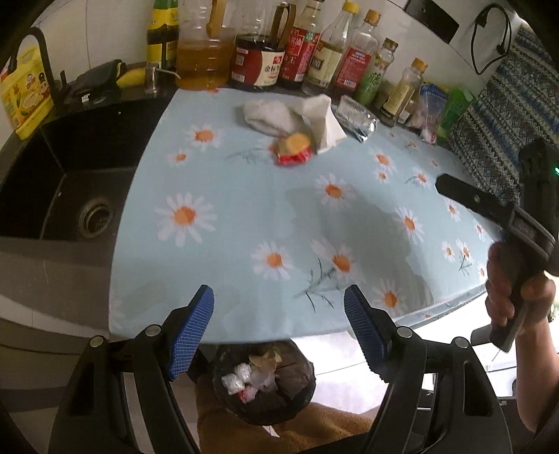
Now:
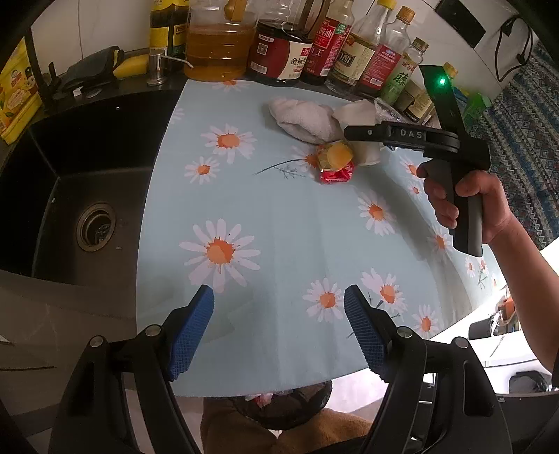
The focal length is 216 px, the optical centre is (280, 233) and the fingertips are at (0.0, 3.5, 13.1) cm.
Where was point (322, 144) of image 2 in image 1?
[285, 135]
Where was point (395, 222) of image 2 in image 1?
[354, 201]
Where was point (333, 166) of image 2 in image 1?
[290, 151]
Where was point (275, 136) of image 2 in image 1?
[244, 131]
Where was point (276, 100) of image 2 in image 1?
[247, 102]
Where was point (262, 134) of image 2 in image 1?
[233, 130]
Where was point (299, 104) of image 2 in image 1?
[264, 103]
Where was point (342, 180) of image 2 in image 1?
[298, 163]
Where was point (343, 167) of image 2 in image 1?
[299, 151]
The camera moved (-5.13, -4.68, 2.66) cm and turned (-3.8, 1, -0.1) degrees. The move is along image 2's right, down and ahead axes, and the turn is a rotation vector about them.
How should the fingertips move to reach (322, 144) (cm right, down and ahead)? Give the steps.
In image 1: (285, 135)
Lens distortion: too large to triangulate
Depth ≈ 25.2 cm
Right of the camera ≈ 5.3 cm
Down from the camera ≈ -11.3 cm
From the fingertips = (right, down, depth) − fingertips = (5.3, -11.3, 25.2) − (0.0, 3.5, 13.1) = (5.3, -14.8, 12.1) cm
Between the fingers? no
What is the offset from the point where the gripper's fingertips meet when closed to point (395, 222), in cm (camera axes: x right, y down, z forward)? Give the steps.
In image 1: (354, 201)
Lens distortion: too large to triangulate
Depth ≈ 24.5 cm
Right of the camera ≈ 14.5 cm
Down from the camera ≈ -1.3 cm
From the fingertips = (right, down, depth) − fingertips = (14.5, -1.3, 24.5) − (0.0, 3.5, 13.1) = (14.5, -4.8, 11.4) cm
Between the fingers? no
